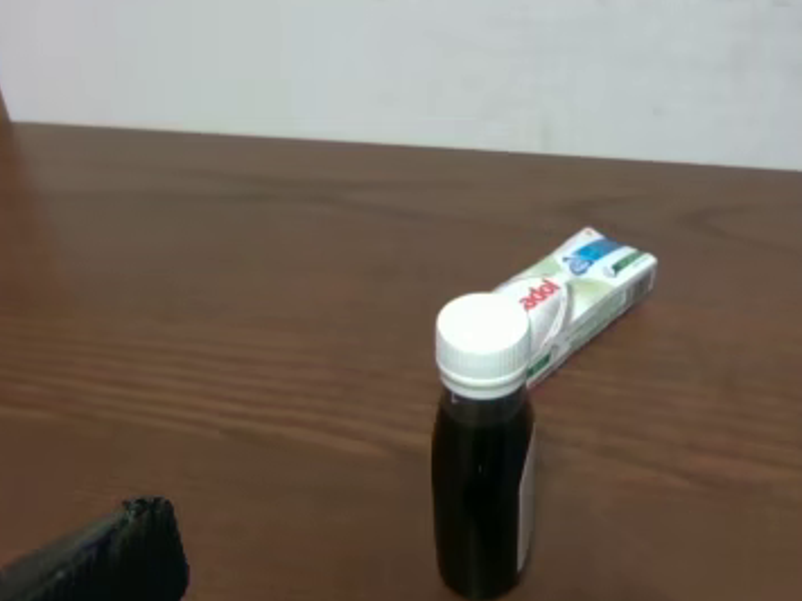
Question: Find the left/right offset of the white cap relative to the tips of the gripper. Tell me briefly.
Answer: Best guess: 0.007 m to the left.

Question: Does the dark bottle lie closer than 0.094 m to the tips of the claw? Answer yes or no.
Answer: no

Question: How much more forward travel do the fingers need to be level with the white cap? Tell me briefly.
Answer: 0.124 m or so.

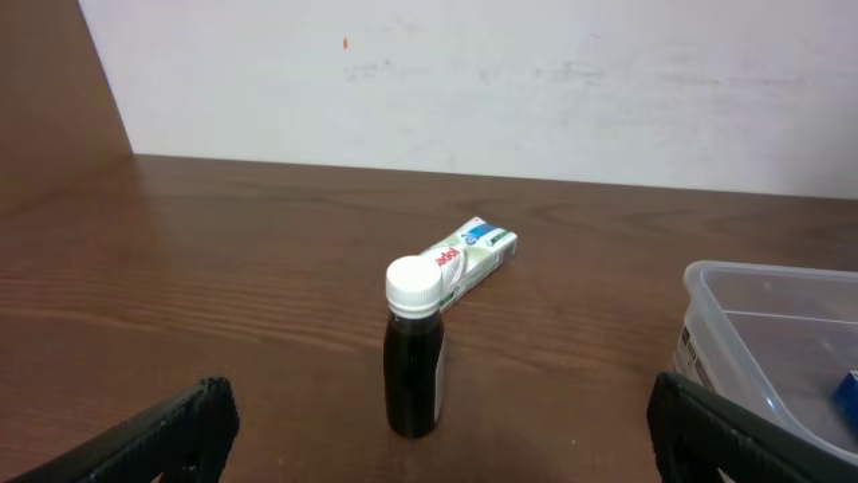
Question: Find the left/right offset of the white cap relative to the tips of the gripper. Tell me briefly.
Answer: Best guess: 0.007 m to the left.

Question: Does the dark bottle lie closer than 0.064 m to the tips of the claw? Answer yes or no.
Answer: no

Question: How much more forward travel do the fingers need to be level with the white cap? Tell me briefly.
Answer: 0.124 m or so.

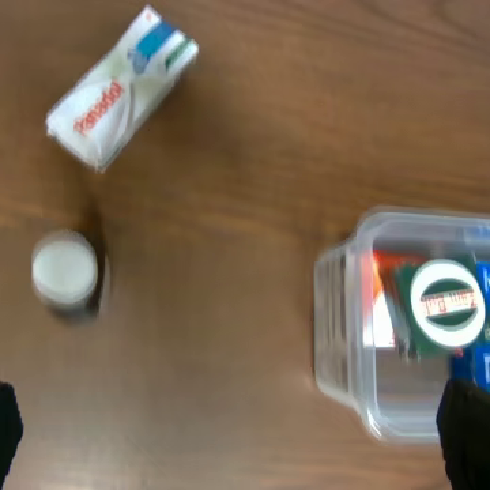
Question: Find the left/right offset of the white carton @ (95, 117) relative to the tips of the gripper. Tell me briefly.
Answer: Best guess: 0.088 m to the left.

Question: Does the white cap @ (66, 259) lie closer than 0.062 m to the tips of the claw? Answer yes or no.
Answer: no

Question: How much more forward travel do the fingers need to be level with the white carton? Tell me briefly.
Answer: 0.257 m or so.

